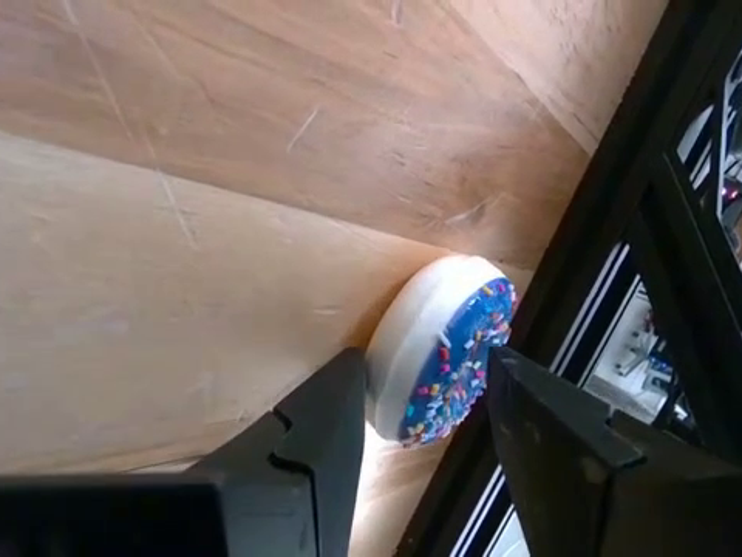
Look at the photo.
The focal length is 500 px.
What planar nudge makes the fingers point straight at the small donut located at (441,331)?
Just 0.2 centimeters right and 0.7 centimeters up.
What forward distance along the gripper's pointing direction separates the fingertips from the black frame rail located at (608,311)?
The black frame rail located at (608,311) is 7.3 centimeters ahead.
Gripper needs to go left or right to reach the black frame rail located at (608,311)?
Right, that's it.
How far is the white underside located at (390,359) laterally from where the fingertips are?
Estimate: 0.9 centimeters left.
